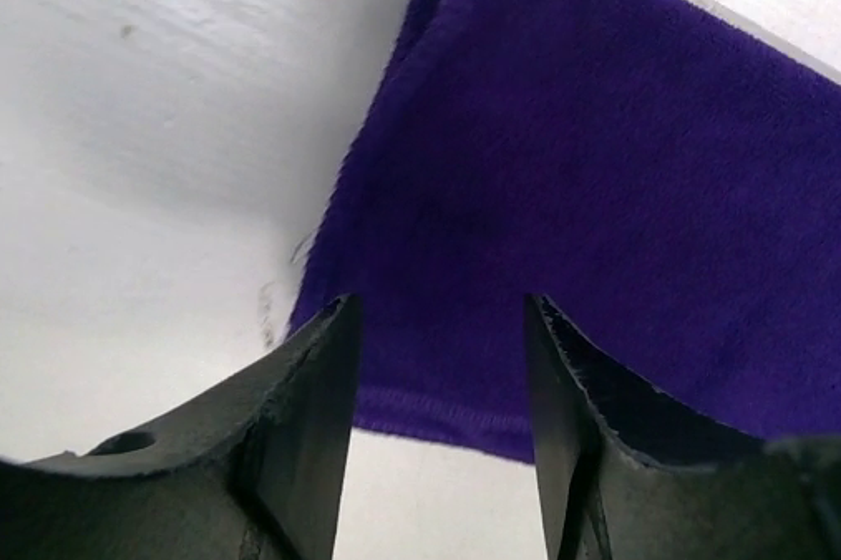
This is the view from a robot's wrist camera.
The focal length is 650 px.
[request] is the dark purple towel at (578, 140) more right than the gripper fingers
[reply] yes
[request] How far away does the dark purple towel at (578, 140) sit from the point where this was shot?
[reply] about 6.4 in
